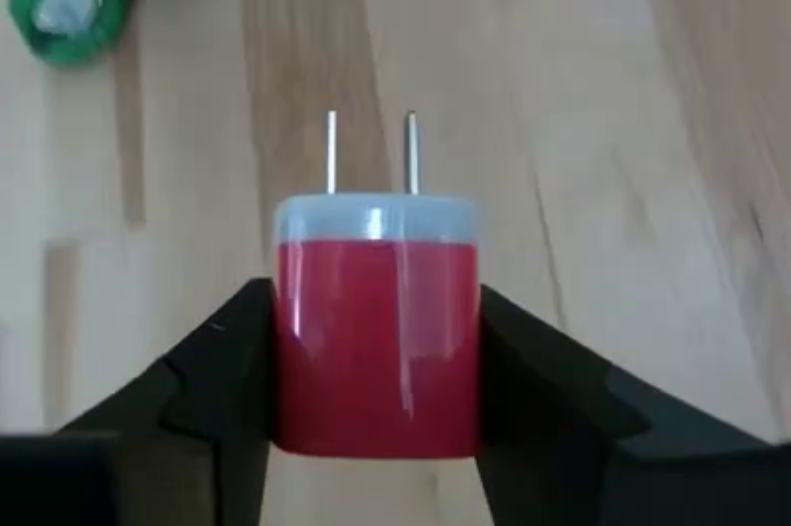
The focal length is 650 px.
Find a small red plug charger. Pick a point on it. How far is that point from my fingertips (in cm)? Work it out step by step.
Where the fingertips would meet: at (364, 307), depth ≈ 10.9 cm
Small red plug charger: at (376, 325), depth ≈ 8.3 cm
Ahead = object depth − fingertip depth = 8.3 − 10.9 = -2.6 cm
Right of the fingertips ≈ -0.1 cm
Down from the fingertips ≈ -0.2 cm
Total distance = √(ahead² + right² + down²) = √((-2.6)² + (-0.1)² + (-0.2)²) = 2.6 cm
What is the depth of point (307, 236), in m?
0.088
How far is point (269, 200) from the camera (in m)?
0.221
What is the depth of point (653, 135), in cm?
18.9
